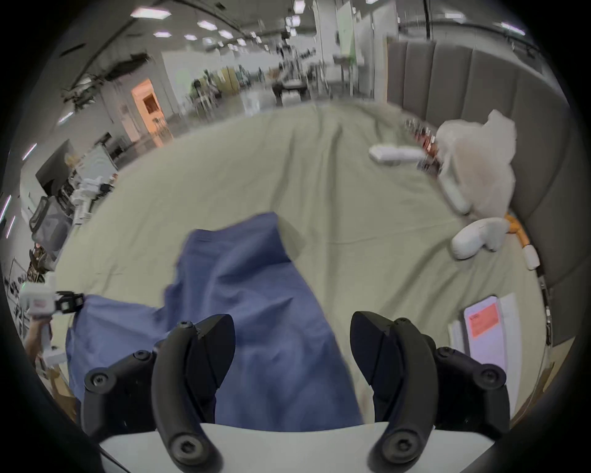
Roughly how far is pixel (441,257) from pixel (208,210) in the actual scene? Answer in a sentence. That's roughly 0.359 metres.
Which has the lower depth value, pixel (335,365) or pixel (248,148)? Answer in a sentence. It looks like pixel (335,365) is nearer.
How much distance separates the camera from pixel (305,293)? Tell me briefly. Depth: 0.171 metres.
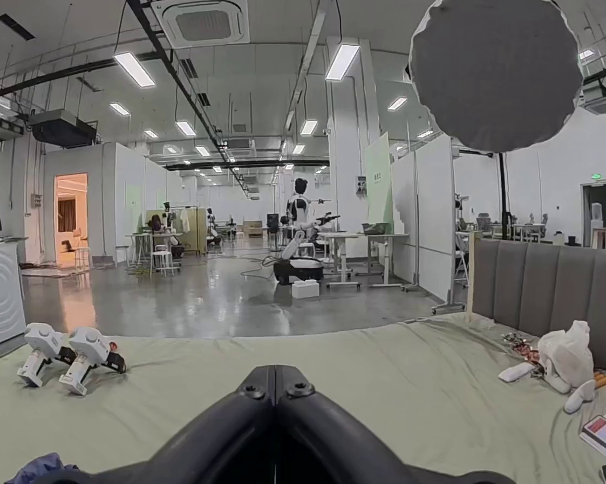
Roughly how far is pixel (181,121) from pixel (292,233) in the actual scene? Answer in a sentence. That's roughly 4.645 metres.
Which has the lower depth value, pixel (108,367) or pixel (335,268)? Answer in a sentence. It looks like pixel (108,367) is nearer.
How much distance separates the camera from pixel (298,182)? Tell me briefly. Depth: 4.544 metres.
